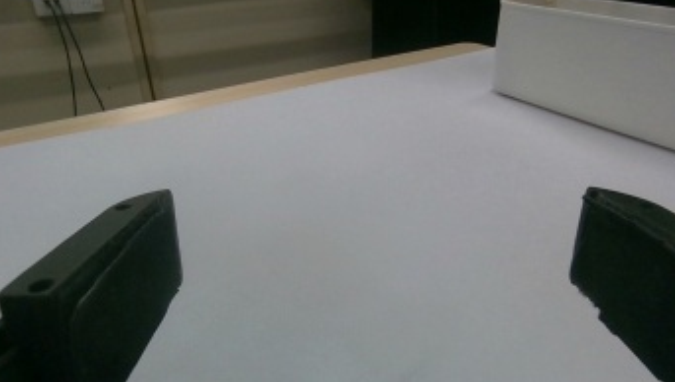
Q: Camera-to-spot at (280, 71) range, in centimetres? Leave out the unit.
A: 172
Q: the depth at the spot at (180, 85), in centimetres? Leave out the unit.
A: 149
Q: Please tell me the depth of the spot at (2, 48) as seen from the camera. Report lengths in centimetres. Leave out the unit.
A: 113
Q: Which one is more in the foreground, the spot at (18, 180) or the spot at (577, 46)?
A: spot at (18, 180)
Q: Range to the spot at (370, 217), in centimetres? Leave out the unit.
A: 27
